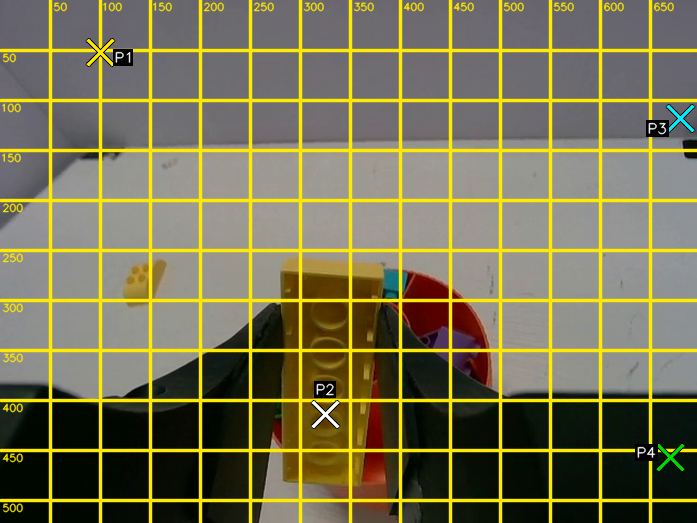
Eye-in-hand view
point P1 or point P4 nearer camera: Point P4.
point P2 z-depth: 6.1 in.
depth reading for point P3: 17.8 in.
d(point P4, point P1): 33.1 in.
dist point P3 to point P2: 20.4 in.
